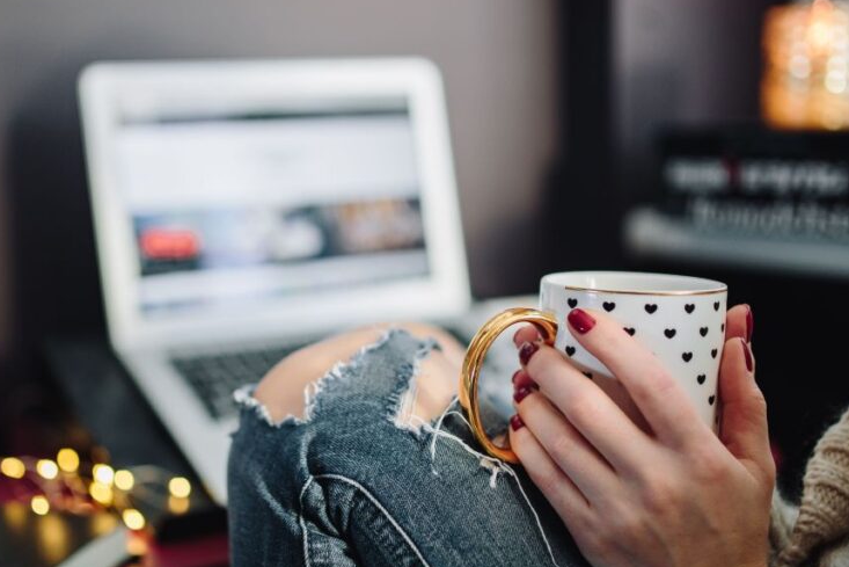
What's the spatial distance between the laptop seen at <263, 218> and the white mug seen at <639, 313>?
=> 0.59m
How far is the point at <725, 259> away from the point at <395, 40>?
=> 0.38m
How far away from the viewer does the white mug seen at <639, 313> sit?
=> 0.62m
Estimate the distance from the camera to the point at <725, 259>.
=> 1.26m
Need depth of the laptop from the camera.
=> 1.18m
Between the point at <564, 71> and the point at <416, 495>, how far is it?
=> 0.93m
